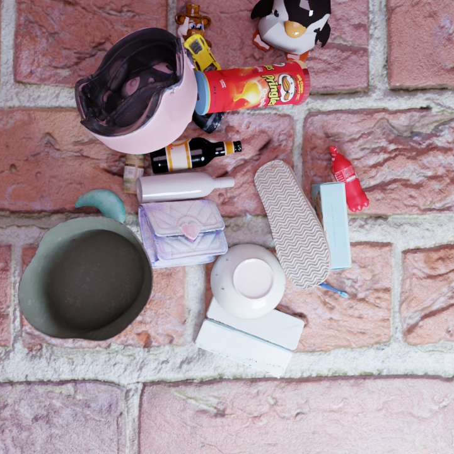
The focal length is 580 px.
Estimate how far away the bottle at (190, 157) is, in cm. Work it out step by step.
Edges: (151, 161), (241, 143)
Actual size across the line of sight: about 18.3 cm
Apparent size = sqrt((241 - 151)^2 + (161 - 143)^2) = 92 px
Depth = focal length * actual size / apparent size = 580 * 18.3 / 92 = 115.4 cm
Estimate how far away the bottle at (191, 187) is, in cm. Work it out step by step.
Edges: (136, 190), (235, 180)
Actual size across the line of sight: about 19.6 cm
Apparent size = sqrt((235 - 136)^2 + (190 - 180)^2) = 100 px
Depth = focal length * actual size / apparent size = 580 * 19.6 / 100 = 113.7 cm
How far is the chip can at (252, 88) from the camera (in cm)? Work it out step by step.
Edges: (197, 93), (310, 82)
Actual size across the line of sight: about 21.6 cm
Apparent size = sqrt((310 - 197)^2 + (93 - 82)^2) = 114 px
Depth = focal length * actual size / apparent size = 580 * 21.6 / 114 = 109.9 cm
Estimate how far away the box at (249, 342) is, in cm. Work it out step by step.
Edges: (206, 313), (296, 348)
Actual size across the line of sight: about 19.8 cm
Apparent size = sqrt((296 - 206)^2 + (348 - 313)^2) = 97 px
Depth = focal length * actual size / apparent size = 580 * 19.8 / 97 = 118.4 cm
